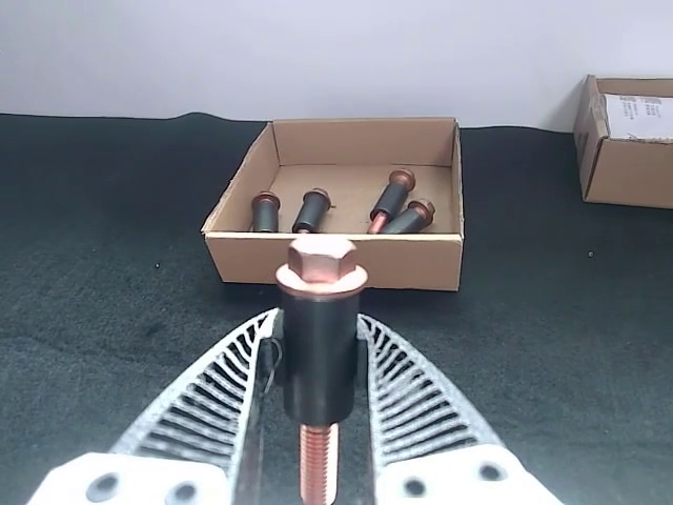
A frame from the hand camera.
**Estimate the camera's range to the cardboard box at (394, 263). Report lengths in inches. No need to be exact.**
11 in, roughly.

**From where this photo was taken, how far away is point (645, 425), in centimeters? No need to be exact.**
That's 22 cm.

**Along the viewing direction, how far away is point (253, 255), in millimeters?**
The depth is 290 mm.

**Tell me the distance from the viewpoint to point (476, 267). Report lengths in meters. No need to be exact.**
0.30 m, roughly.

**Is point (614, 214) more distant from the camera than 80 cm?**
No

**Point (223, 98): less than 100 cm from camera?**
Yes

